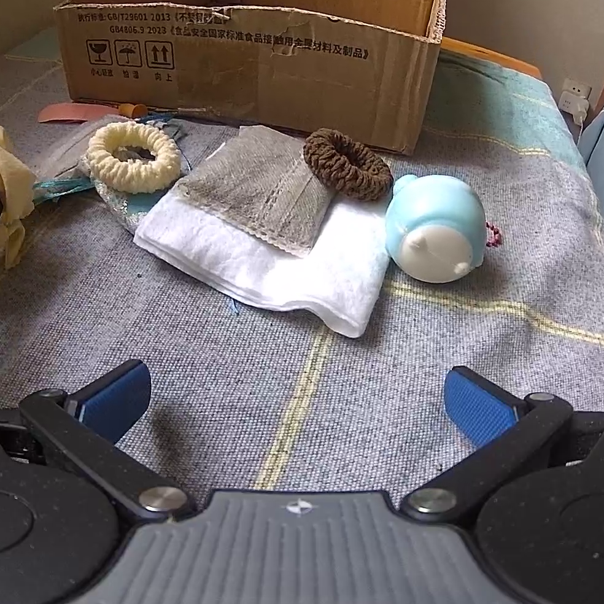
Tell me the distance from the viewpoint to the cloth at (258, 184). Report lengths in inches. 8.2 inches.
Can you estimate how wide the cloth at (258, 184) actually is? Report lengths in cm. 6.0 centimeters.
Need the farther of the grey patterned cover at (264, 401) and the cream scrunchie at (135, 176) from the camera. The cream scrunchie.
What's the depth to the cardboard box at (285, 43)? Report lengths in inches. 9.2 inches.
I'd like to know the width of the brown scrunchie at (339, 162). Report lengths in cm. 4.7 centimeters.
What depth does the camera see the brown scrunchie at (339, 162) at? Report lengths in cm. 21.3 centimeters.
